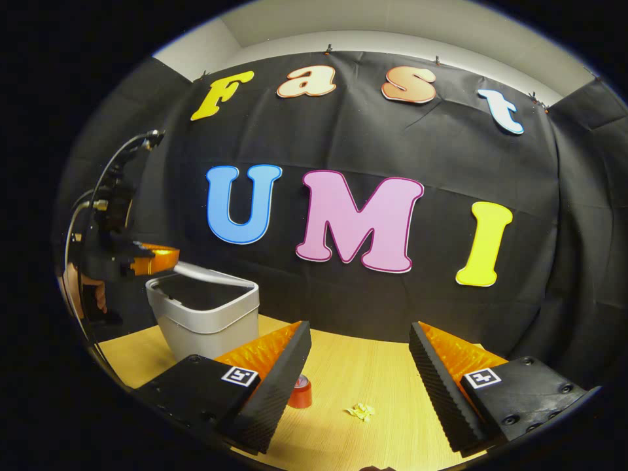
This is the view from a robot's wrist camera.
I'm trying to tell which is farther from the camera, the point at [377, 339] or the table at [352, 373].
point at [377, 339]
Tell me which of the point at [449, 369] and the bin at [205, 314] is more distant from the lens.
bin at [205, 314]
Would the point at [369, 261] be more than 1 meter from the camera in this shot? Answer yes or no.
no
Of the two, the point at [477, 113] and the point at [374, 393], which one is farther back?
point at [477, 113]
In three-dimensional space, how far apart are the table at [352, 373] and the bin at [205, 314]? Report lengths in metres. Digits only.
0.436
Depth reading at the point at [391, 398]? Report lengths in metres. Digits only.
0.338
Distance of the point at [374, 393] relative to the point at [369, 261]? Report lengths in metres. Digits only.
0.425
So how far is the point at [447, 159] from the point at [477, 113]? Report lengths in metres. Digits only.
0.290
